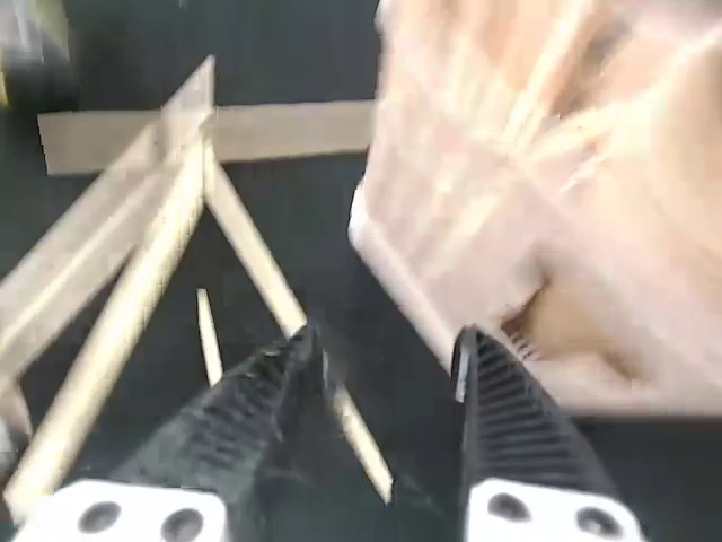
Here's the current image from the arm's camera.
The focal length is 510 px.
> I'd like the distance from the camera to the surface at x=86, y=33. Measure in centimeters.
It's about 30.1 centimeters away.
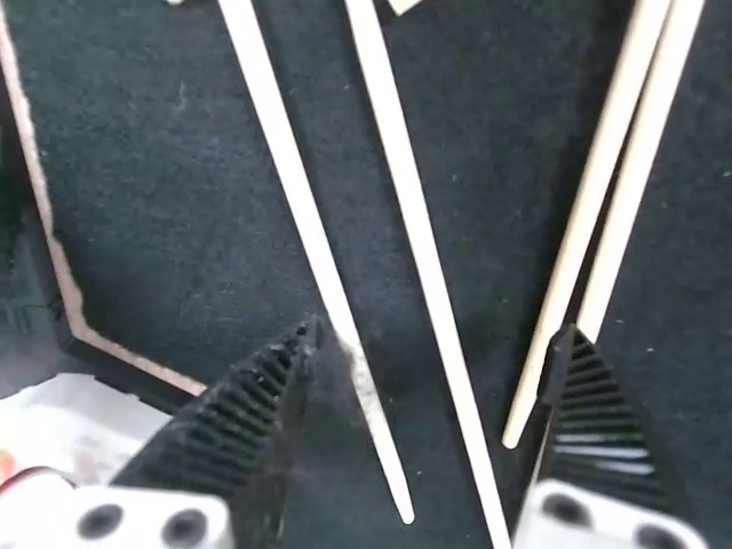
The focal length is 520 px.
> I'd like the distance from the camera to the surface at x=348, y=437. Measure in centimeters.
It's about 16.2 centimeters away.
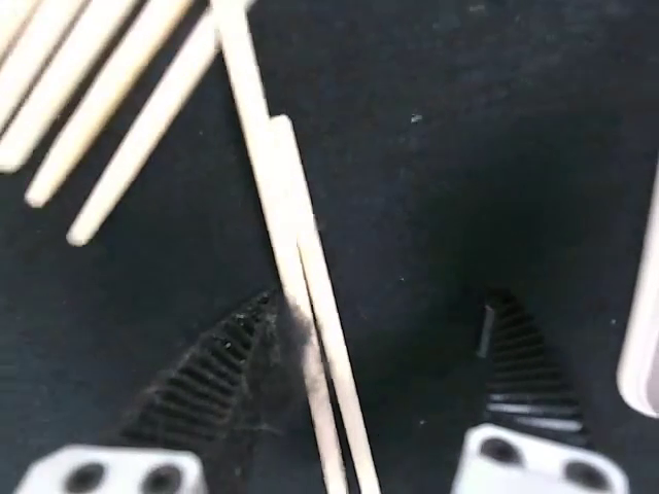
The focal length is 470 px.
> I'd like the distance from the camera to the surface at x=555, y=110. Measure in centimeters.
It's about 10.7 centimeters away.
